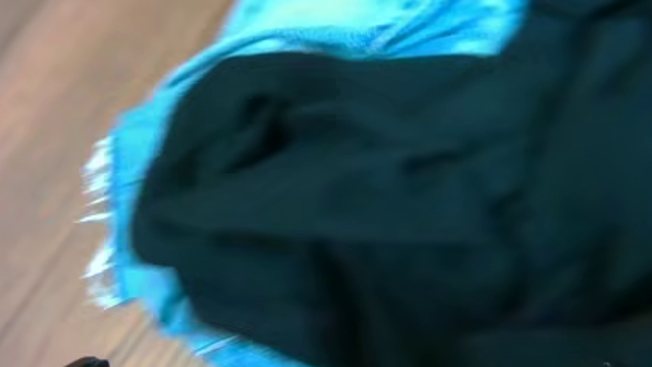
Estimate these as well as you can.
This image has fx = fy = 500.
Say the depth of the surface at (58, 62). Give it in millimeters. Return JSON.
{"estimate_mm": 412}
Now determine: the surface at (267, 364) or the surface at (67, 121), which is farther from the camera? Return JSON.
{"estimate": "surface at (67, 121)"}
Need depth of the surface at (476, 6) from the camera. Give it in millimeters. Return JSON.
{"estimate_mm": 248}
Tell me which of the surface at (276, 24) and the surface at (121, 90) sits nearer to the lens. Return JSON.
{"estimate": "surface at (276, 24)"}
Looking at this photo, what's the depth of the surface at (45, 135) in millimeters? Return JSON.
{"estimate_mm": 392}
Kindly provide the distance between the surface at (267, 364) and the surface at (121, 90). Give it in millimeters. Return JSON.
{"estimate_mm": 234}
